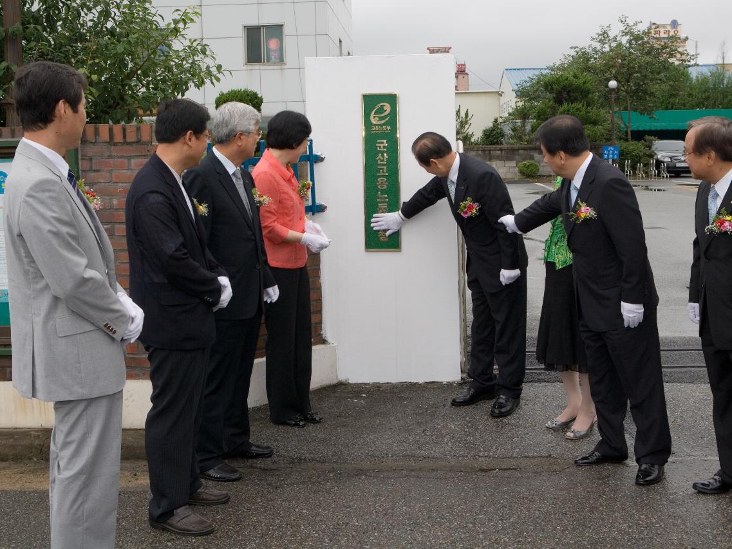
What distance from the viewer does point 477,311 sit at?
220 inches

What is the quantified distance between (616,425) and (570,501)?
65cm

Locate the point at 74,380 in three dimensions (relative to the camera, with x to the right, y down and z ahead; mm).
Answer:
(-1059, 384, 2945)

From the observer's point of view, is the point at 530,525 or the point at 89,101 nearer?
the point at 530,525

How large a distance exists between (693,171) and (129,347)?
11.3ft

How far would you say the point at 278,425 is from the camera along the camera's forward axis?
5289 mm

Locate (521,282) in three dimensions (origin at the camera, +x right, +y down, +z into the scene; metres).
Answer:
(1.05, 0.06, 5.41)

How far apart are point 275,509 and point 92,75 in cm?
362

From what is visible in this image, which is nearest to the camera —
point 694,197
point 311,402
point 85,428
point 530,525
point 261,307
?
point 85,428

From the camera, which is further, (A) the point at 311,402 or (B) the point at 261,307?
(A) the point at 311,402

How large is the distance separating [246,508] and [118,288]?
136 cm

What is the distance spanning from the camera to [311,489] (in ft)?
13.9

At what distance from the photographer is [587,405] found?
4929mm

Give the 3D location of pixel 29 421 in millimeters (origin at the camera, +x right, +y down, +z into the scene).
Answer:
(-2084, 909, 5023)

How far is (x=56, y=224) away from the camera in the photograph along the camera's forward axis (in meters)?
2.83

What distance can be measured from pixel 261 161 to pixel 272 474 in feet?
6.20

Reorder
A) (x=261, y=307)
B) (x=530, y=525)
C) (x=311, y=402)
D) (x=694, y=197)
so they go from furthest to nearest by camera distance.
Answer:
(x=694, y=197), (x=311, y=402), (x=261, y=307), (x=530, y=525)

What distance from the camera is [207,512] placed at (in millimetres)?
3962

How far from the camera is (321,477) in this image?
4.41 m

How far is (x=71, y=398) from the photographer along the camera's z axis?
2.95 m

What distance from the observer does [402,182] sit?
593cm

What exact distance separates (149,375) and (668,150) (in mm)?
35067

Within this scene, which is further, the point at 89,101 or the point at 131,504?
the point at 89,101
